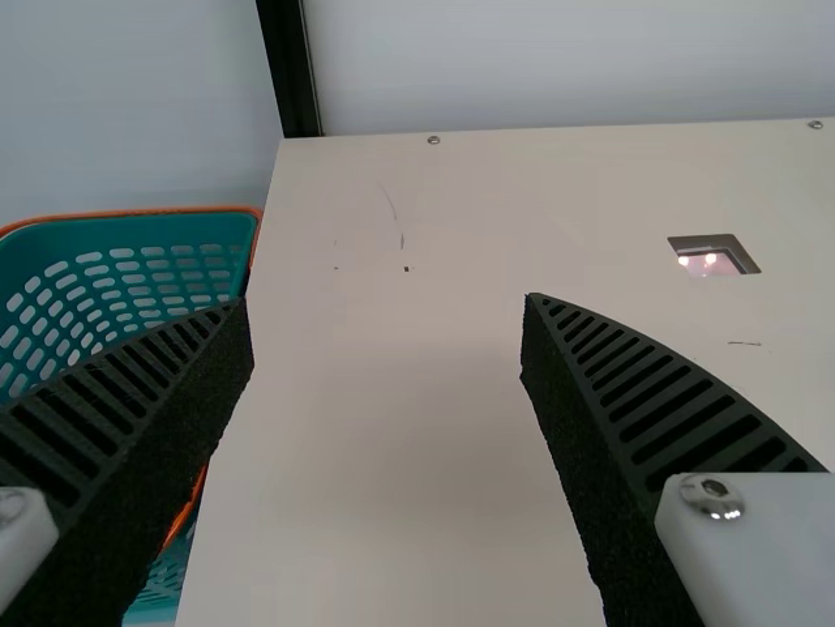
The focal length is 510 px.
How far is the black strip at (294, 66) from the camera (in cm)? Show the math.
Actual span ~ 4.1 cm
Edges: (270, 71), (310, 64)
Span in the image = sqrt((310 - 270)**2 + (71 - 64)**2) = 41 px
Depth = focal length * actual span / span in the image = 510 * 4.1 / 41 = 51.0 cm
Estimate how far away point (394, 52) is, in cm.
54.5
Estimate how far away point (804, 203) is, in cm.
47.4
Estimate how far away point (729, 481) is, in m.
0.069
